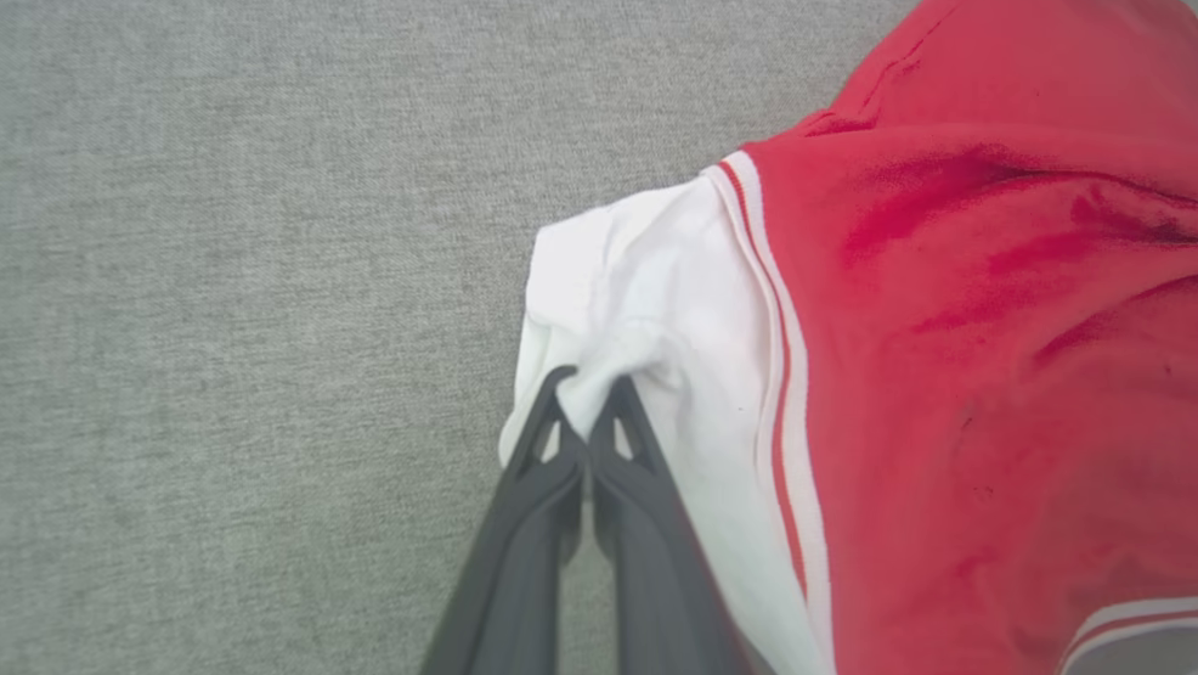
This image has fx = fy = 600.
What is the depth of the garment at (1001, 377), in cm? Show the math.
Actual span ≈ 21.3 cm
Endpoints: (821, 111), (1172, 628)
Span in the image = √((1172 - 821)² + (628 - 111)²) = 625 px
Depth = focal length · actual span / span in the image = 600 · 21.3 / 625 = 20.4 cm
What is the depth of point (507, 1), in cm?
19.9
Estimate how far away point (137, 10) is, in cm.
17.1
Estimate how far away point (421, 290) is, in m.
0.162
